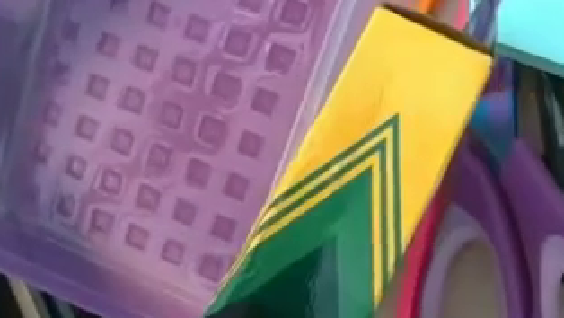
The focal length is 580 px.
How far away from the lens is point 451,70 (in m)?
0.12

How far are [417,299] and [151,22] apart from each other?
0.14 meters

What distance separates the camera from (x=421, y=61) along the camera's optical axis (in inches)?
4.60

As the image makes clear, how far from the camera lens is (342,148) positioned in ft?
0.37

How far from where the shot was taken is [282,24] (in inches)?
7.67

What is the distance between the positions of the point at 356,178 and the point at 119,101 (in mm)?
147

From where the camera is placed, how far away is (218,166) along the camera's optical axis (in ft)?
0.66

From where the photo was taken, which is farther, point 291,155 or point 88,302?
point 88,302

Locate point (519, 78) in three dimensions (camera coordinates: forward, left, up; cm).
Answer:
(16.6, -7.0, 2.4)

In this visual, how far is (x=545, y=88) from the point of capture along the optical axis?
0.532ft

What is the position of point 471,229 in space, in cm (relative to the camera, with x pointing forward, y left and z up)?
(16.7, -5.7, -2.1)

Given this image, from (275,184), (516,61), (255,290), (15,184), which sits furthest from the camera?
(15,184)

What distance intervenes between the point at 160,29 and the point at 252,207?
78 mm

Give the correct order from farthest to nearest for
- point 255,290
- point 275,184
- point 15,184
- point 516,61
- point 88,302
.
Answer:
point 15,184
point 88,302
point 275,184
point 516,61
point 255,290

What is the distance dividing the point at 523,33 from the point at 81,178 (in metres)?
0.17

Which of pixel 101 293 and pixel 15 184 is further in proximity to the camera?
pixel 15 184

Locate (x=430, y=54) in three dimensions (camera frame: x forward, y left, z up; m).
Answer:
(0.117, -0.030, 0.021)

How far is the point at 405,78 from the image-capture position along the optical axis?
4.58 inches

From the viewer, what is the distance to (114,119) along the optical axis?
9.25 inches

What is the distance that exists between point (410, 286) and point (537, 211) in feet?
0.15

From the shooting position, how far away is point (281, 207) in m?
0.11

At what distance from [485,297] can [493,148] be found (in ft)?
0.16
